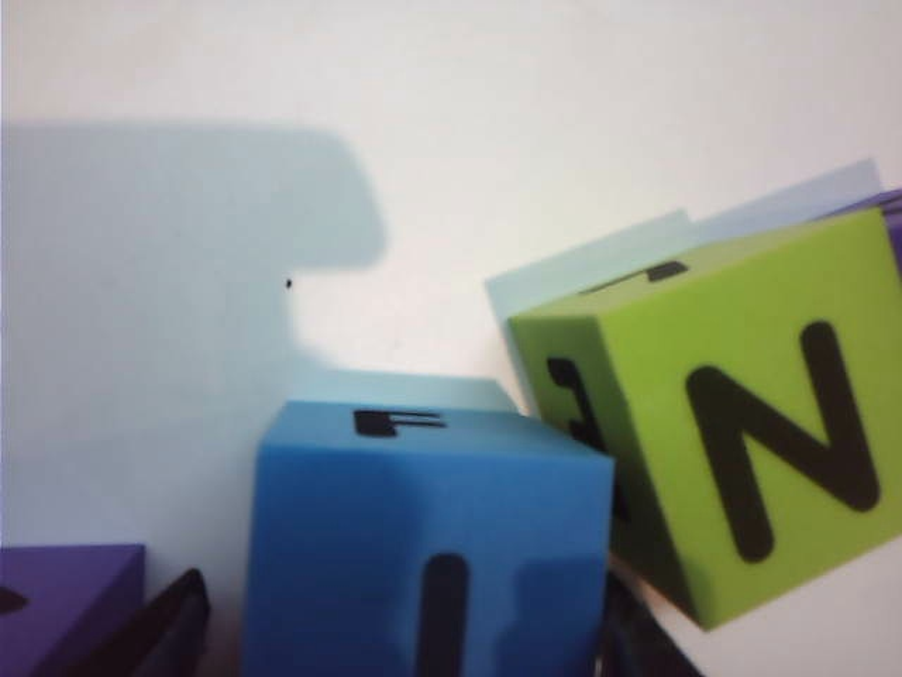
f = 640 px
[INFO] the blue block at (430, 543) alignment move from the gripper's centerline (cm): right 0.5, then up 1.2
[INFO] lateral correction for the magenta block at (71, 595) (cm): left 5.2
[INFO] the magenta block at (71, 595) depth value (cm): 10.0
